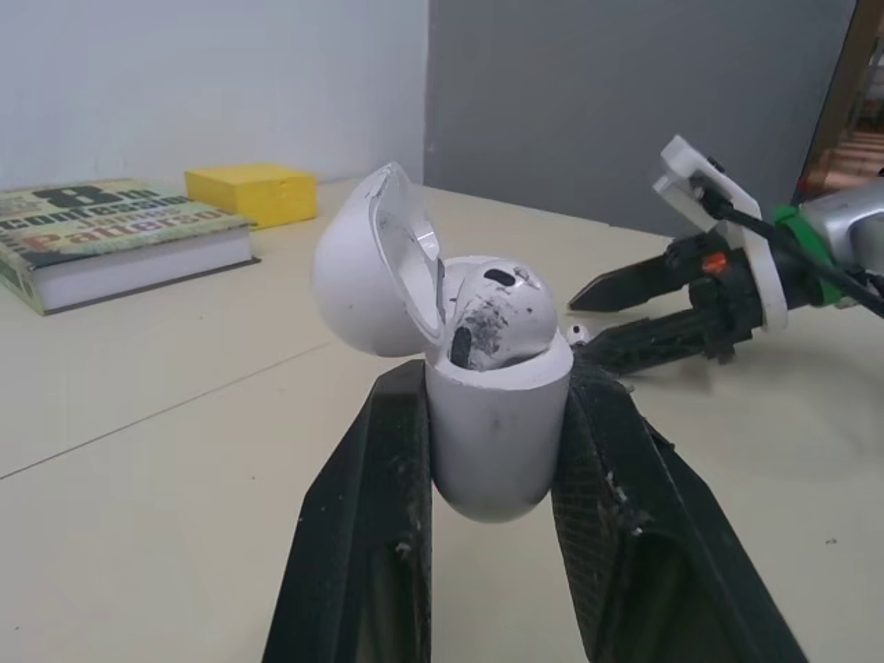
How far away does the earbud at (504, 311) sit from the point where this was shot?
about 3 in
